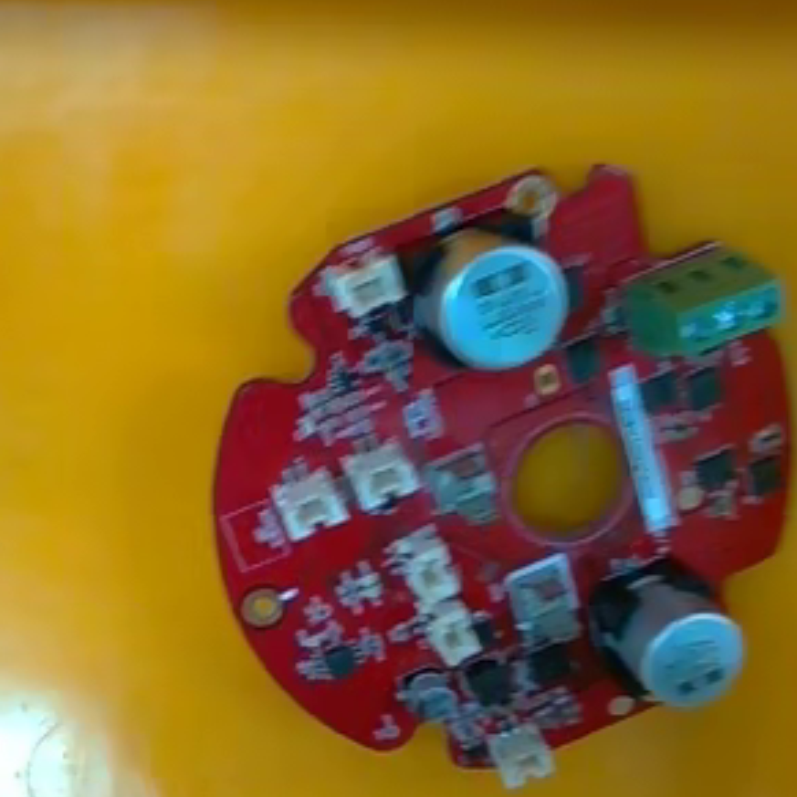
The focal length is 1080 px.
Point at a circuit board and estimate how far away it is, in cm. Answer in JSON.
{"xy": [376, 535], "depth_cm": 15.8}
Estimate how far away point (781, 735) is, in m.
0.19
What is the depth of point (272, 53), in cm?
14.2
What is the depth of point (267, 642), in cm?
16.2
